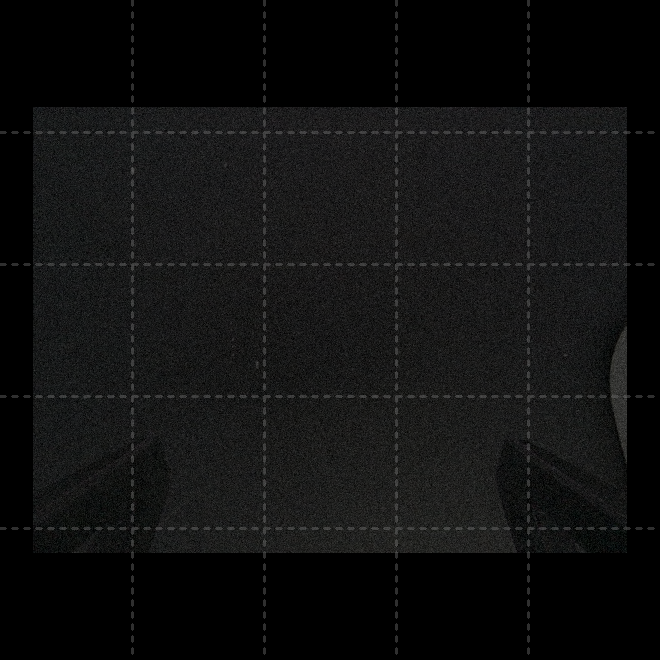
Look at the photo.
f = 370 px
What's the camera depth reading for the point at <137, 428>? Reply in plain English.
Somewhere near 0.26 m.
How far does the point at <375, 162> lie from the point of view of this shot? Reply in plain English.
Approximately 0.37 m.
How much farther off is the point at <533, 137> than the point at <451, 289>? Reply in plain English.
Close to 0.08 m.
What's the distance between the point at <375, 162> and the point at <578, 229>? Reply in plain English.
0.21 m
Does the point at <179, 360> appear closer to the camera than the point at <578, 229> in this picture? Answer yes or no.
yes
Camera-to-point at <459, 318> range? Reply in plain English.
It's 0.31 m away.
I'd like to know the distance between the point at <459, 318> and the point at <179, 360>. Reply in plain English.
They're about 0.23 m apart.
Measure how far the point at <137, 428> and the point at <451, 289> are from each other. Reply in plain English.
~0.27 m
